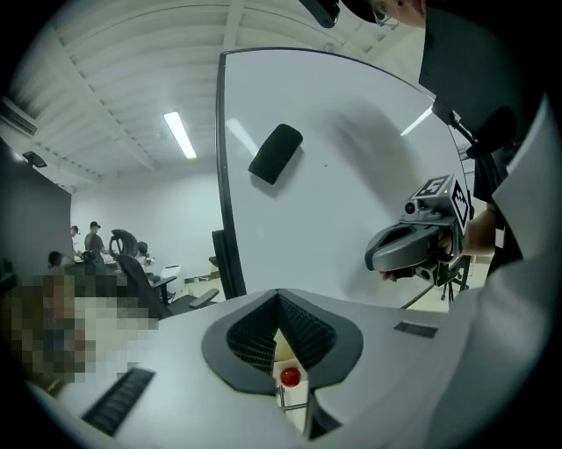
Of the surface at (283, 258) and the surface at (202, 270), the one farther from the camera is the surface at (202, 270).
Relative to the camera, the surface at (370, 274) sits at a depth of 0.257 m.
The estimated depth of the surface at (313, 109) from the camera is 0.247 m.
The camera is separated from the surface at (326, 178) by 0.248 m.
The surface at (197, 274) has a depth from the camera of 2.565 m.
